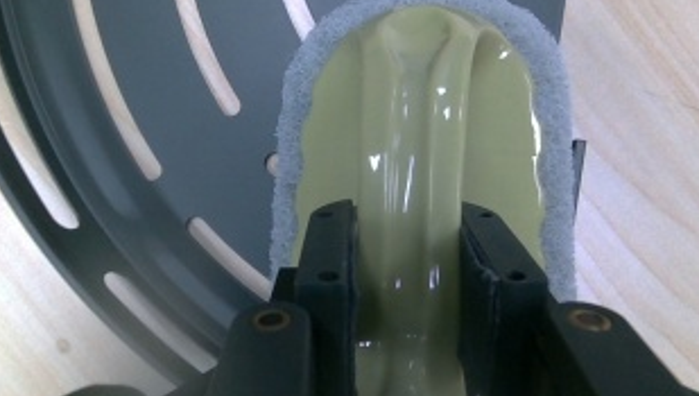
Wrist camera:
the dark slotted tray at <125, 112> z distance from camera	20 centimetres.
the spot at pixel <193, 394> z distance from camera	7 centimetres.
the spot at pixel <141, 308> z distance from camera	20 centimetres.
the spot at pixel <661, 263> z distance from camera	19 centimetres.
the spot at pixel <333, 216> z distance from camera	10 centimetres.
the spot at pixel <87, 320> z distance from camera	20 centimetres.
